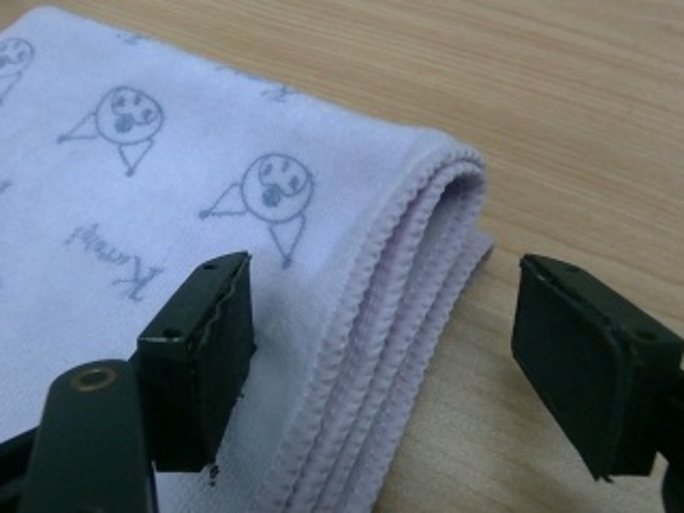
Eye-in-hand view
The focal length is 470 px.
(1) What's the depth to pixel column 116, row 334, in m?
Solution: 0.09
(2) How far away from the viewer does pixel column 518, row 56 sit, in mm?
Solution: 160
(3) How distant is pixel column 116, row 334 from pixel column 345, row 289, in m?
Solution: 0.05
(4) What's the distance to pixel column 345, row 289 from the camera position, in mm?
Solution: 86
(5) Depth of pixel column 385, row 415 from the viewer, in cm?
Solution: 10
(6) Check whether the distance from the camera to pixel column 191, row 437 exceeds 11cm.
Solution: no
